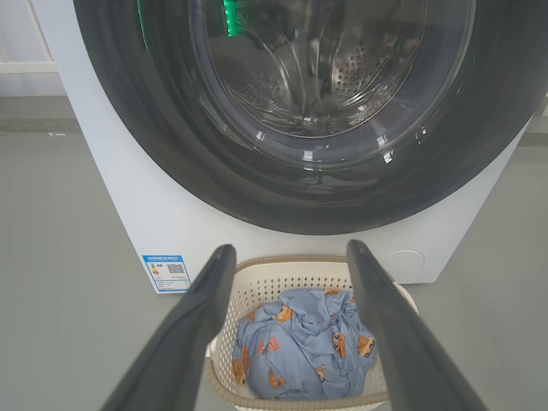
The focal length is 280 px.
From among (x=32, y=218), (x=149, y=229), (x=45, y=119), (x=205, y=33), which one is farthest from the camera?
(x=45, y=119)

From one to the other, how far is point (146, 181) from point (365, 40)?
327 mm

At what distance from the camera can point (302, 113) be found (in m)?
0.373

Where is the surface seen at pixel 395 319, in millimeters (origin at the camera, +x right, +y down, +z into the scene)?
(32, 30, 73)

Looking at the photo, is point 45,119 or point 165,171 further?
point 45,119

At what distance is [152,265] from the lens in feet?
1.649

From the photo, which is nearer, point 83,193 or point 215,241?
point 215,241

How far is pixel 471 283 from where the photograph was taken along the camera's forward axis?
22.72 inches

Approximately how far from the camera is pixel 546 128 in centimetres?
105.4

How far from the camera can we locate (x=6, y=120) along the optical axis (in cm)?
102.0

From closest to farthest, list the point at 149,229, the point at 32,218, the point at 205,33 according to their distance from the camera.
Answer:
the point at 205,33 → the point at 149,229 → the point at 32,218

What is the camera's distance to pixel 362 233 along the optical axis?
0.461 metres

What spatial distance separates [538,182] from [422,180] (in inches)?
34.48

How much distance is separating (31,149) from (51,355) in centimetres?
82.8

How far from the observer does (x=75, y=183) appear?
85.0cm

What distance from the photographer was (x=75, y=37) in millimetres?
289

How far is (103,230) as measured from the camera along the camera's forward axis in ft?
2.309

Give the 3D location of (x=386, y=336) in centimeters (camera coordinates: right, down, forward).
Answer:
(3.0, 3.5, 7.4)

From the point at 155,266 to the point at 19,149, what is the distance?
2.917 feet

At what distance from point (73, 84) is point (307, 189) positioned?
28.5 centimetres

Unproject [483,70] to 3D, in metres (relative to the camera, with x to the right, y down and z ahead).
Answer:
(0.218, -0.141, 0.271)

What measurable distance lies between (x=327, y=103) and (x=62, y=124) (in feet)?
3.588

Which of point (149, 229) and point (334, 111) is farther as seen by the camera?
point (149, 229)
